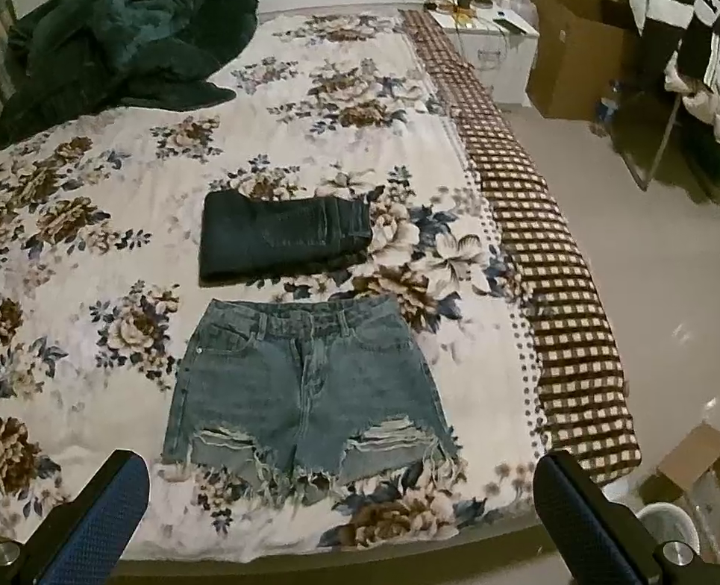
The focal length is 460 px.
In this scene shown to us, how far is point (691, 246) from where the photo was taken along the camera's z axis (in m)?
1.595

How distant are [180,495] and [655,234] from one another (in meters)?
1.901

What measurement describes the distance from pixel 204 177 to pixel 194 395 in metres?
0.543

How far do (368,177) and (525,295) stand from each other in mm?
431

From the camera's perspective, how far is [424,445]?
27.43 inches

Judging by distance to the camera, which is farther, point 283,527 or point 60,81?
point 60,81

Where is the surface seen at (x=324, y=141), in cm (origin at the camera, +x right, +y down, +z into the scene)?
(-8.5, -37.4, 109.2)

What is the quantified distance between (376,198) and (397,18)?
112.2 cm

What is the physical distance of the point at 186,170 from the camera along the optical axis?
103.8 cm

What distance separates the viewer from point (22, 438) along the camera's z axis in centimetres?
65.9

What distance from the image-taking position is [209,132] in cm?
113.3

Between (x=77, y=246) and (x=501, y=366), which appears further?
(x=77, y=246)

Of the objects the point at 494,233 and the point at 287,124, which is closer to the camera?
the point at 494,233

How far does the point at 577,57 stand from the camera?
5.620 feet

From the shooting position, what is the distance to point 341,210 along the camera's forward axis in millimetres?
896

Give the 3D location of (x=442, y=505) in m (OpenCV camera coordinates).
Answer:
(0.133, 0.329, 0.654)

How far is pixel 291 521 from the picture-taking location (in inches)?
24.98
